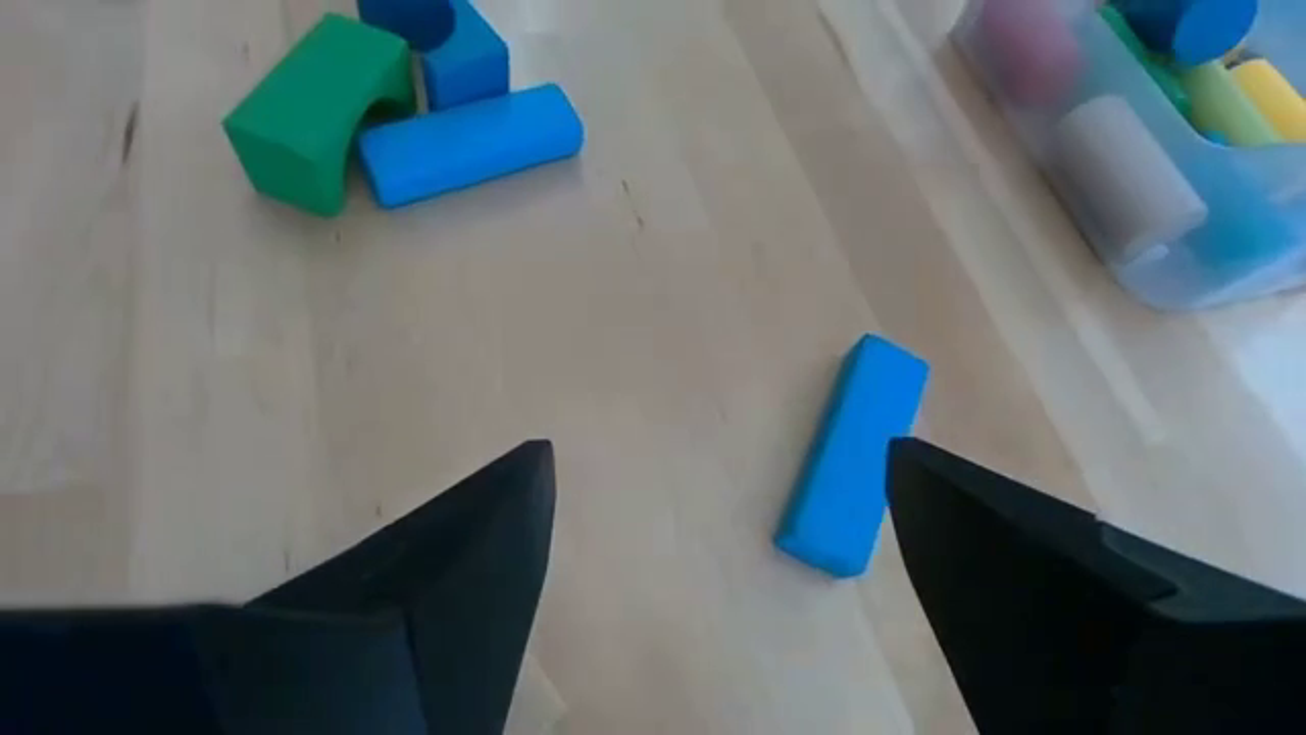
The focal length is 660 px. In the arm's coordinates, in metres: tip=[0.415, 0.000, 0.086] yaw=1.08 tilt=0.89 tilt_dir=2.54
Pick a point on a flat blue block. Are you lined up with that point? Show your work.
Flat blue block: at (851, 454)
Where the gripper would land if lowered vertically: (647, 589)
Error right in the picture ≈ 0.059 m
Error up in the picture ≈ 0.038 m
Picture right, in the arm's axes = (cos(yaw), sin(yaw)) = (cos(1.08), sin(1.08)) = (0.471, 0.882)
Picture up, in the arm's axes = (-sin(yaw), cos(yaw)) = (-0.882, 0.471)
Move = error right · picture right + error up · picture up = 0.059 · (0.471, 0.882) + 0.038 · (-0.882, 0.471) = (-0.006, 0.070) m
Target = tip + move = (0.415, 0.000) + (-0.006, 0.070) = (0.409, 0.070) m
Length of the move = √((-0.006)² + 0.070²) = 0.070 m
Lined up (within 0.02 m)? 0.070 ≥ 0.02, so no
